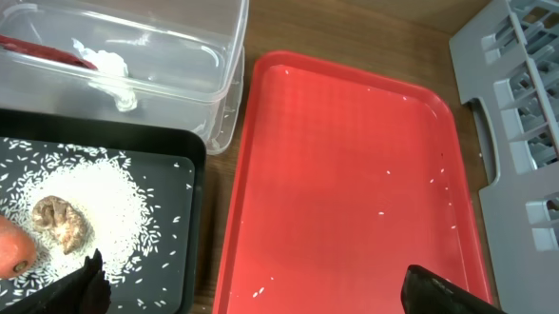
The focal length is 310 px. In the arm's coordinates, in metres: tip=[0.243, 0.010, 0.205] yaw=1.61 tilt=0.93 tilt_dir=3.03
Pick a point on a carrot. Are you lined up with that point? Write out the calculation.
Carrot: at (2, 246)
Spot straight below the gripper: (207, 310)
Offset right in the picture ≈ -0.166 m
Offset up in the picture ≈ 0.041 m
Picture right, in the arm's axes = (cos(yaw), sin(yaw)) = (cos(1.61), sin(1.61)) = (-0.039, 0.999)
Picture up, in the arm's axes = (-sin(yaw), cos(yaw)) = (-0.999, -0.039)
Move = offset right * picture right + offset up * picture up = -0.166 * (-0.039, 0.999) + 0.041 * (-0.999, -0.039) = (-0.034, -0.167) m
Goal = tip + move = (0.243, 0.010) + (-0.034, -0.167) = (0.209, -0.157) m
Distance to move = sqrt((-0.034)^2 + (-0.167)^2) = 0.170 m
Lined up (within 0.02 m)? 0.170 >= 0.02, so no
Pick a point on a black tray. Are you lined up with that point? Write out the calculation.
Black tray: at (158, 147)
Spot straight below the gripper: (207, 310)
Offset right in the picture ≈ -0.065 m
Offset up in the picture ≈ 0.159 m
Picture right, in the arm's axes = (cos(yaw), sin(yaw)) = (cos(1.61), sin(1.61)) = (-0.039, 0.999)
Picture up, in the arm's axes = (-sin(yaw), cos(yaw)) = (-0.999, -0.039)
Move = offset right * picture right + offset up * picture up = -0.065 * (-0.039, 0.999) + 0.159 * (-0.999, -0.039) = (-0.156, -0.071) m
Goal = tip + move = (0.243, 0.010) + (-0.156, -0.071) = (0.087, -0.061) m
Distance to move = sqrt((-0.156)^2 + (-0.071)^2) = 0.171 m
Lined up (within 0.02 m)? 0.171 >= 0.02, so no
